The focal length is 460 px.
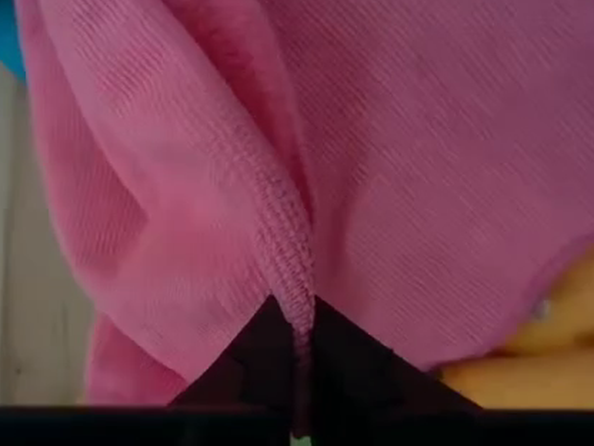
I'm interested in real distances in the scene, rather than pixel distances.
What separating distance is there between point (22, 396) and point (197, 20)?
19.2cm

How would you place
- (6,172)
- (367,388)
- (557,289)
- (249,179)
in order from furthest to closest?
(6,172) → (557,289) → (249,179) → (367,388)

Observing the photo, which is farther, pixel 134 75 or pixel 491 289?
pixel 491 289

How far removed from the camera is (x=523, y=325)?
170 mm

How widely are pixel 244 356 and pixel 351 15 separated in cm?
11.7

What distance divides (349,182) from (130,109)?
2.96 inches

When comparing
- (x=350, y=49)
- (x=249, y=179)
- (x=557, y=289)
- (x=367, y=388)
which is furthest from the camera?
(x=557, y=289)

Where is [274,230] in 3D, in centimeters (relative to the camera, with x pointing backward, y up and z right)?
(-9.7, -0.2, -0.5)

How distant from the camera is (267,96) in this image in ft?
0.40

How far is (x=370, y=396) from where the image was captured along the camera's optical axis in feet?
0.20

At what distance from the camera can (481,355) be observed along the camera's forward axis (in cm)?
17.2

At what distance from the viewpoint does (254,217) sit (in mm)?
98

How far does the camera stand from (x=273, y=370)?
2.66 inches

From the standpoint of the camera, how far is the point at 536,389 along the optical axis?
0.17 meters

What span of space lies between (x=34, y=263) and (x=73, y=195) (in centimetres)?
8.2

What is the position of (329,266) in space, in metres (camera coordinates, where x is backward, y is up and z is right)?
(-0.166, -0.016, 0.011)

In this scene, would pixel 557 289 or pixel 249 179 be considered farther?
pixel 557 289

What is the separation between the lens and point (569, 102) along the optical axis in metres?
0.16

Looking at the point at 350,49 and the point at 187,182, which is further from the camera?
the point at 350,49

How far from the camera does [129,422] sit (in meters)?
0.03

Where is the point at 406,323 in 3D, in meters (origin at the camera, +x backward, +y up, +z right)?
(-0.170, -0.037, 0.039)

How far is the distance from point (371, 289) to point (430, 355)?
0.03 metres

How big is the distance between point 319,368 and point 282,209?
3.4 cm
